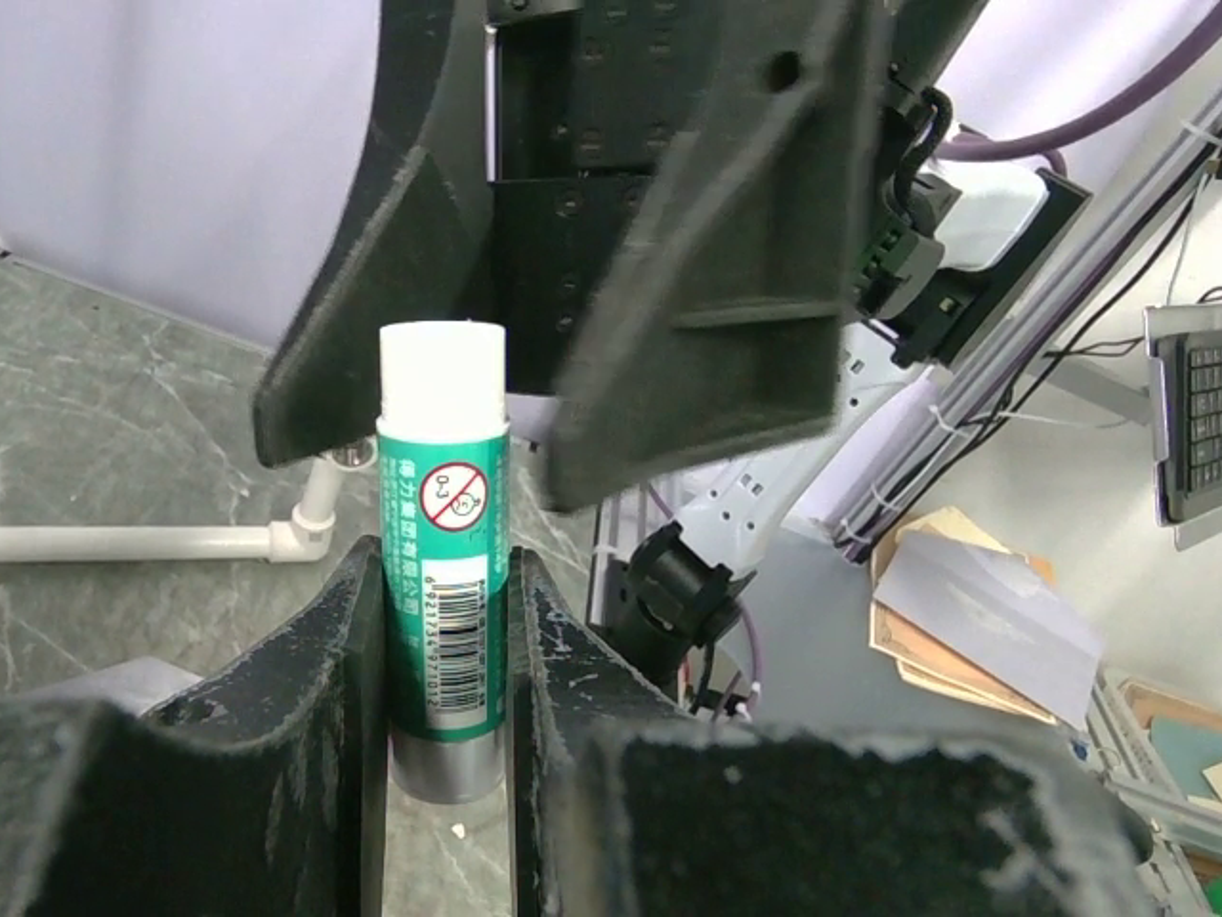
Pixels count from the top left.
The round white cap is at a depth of 11.5 cm.
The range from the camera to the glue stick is 11.7 cm.
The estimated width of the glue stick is 1.9 cm.
